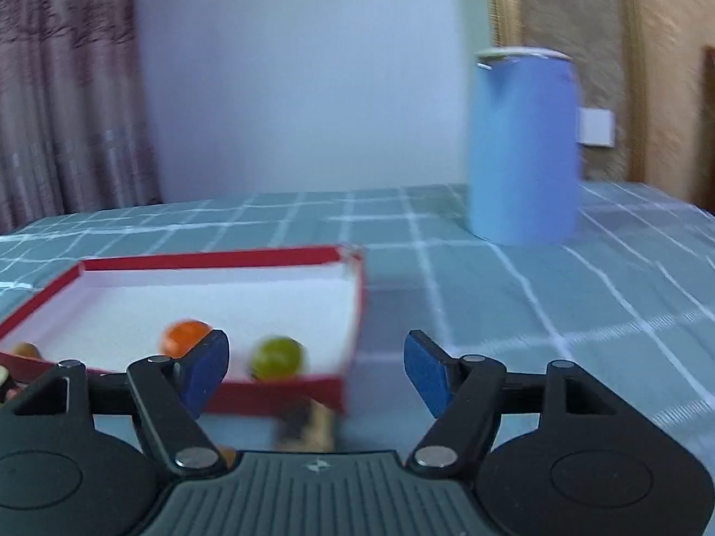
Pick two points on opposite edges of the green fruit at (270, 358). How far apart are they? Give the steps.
Real span ≈ 3.3 cm
Edge pixels: (251, 360), (303, 355)
Apparent span = sqrt((303 - 251)^2 + (360 - 355)^2) = 52 px
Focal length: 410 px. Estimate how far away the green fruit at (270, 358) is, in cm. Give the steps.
Depth = focal length * real span / apparent span = 410 * 3.3 / 52 = 26.0 cm
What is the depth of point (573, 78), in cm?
38.3
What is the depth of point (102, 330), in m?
0.336
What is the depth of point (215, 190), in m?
1.412
